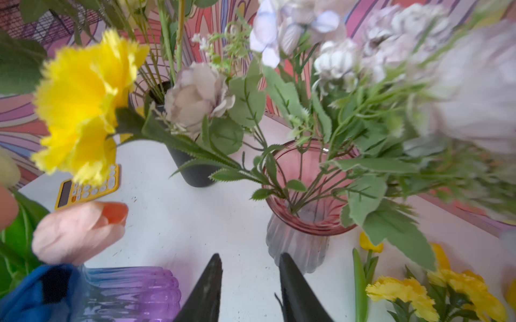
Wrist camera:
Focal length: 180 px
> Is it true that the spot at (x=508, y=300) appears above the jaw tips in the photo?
No
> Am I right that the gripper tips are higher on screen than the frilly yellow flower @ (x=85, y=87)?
No
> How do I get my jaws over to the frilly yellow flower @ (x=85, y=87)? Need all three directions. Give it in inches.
Left: 2.7 inches; up: 3.1 inches; forward: 0.7 inches
